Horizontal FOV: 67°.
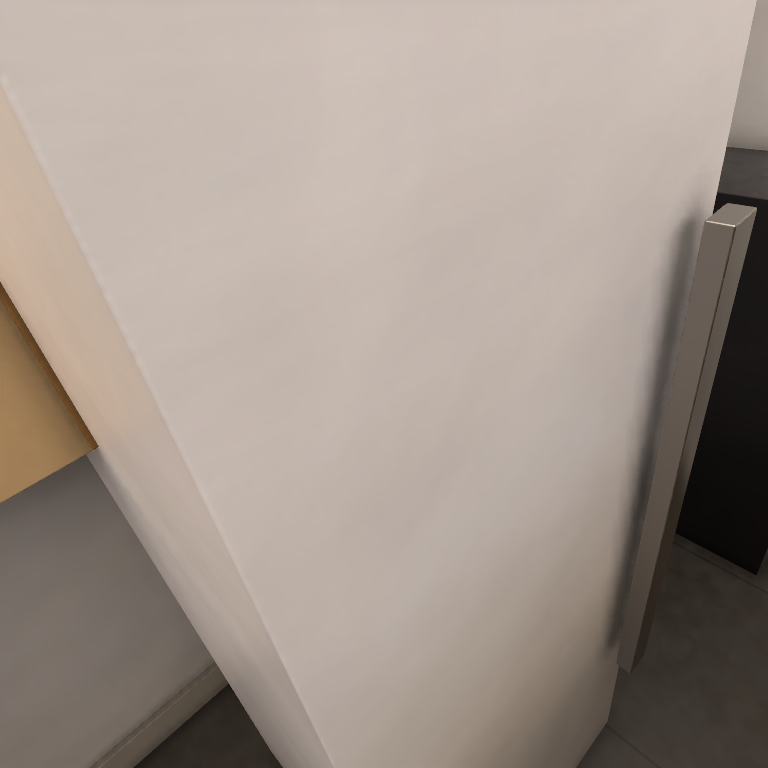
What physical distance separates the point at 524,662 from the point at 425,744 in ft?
0.526

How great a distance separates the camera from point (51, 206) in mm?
171

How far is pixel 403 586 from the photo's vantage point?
378 mm

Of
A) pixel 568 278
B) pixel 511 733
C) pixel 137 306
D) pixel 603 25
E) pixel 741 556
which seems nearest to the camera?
pixel 137 306

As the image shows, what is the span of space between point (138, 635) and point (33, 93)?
1.145 metres

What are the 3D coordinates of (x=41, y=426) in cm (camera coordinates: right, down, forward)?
(-27.1, 3.4, 45.8)

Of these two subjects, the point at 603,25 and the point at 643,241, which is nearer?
the point at 603,25

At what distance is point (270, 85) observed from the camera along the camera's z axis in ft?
0.631

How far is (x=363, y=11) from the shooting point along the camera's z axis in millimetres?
206

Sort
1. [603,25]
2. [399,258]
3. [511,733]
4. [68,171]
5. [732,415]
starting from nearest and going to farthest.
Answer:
[68,171], [399,258], [603,25], [511,733], [732,415]

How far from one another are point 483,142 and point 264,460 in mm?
179

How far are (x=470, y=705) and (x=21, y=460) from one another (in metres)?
0.452

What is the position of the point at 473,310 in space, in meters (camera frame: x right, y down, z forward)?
(0.049, -0.040, 0.319)

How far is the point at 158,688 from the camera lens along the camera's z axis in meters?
1.173

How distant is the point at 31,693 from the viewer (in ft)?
3.191

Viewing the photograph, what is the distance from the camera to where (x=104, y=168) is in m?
0.167

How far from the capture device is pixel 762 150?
1.096 metres

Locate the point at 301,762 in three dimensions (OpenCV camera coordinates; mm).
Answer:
(-91, 416, 637)

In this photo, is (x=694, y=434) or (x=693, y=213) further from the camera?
(x=694, y=434)

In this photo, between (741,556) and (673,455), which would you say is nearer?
(673,455)

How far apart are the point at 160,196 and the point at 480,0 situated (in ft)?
0.528

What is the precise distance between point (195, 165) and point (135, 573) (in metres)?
1.012

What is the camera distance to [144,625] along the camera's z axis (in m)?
1.087
